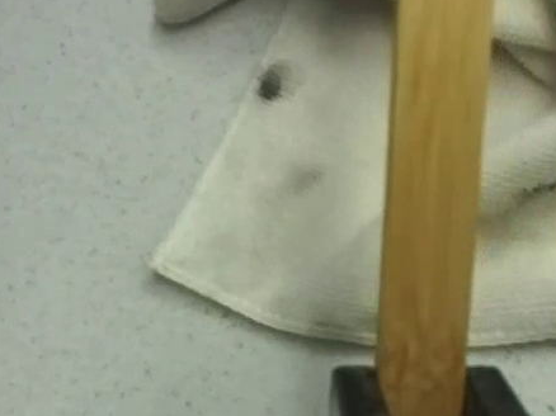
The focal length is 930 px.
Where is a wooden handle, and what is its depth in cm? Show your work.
Position in the image: (432, 395)
Edges: (388, 185), (477, 192)
Apparent size = √((477 − 388)² + (192 − 185)²) = 89 px
Real size ≈ 1.5 cm
Depth = focal length × real size / apparent size = 930 × 1.5 / 89 = 15.7 cm
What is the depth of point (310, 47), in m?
0.34
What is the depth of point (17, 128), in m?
0.39
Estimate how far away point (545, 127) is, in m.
0.27
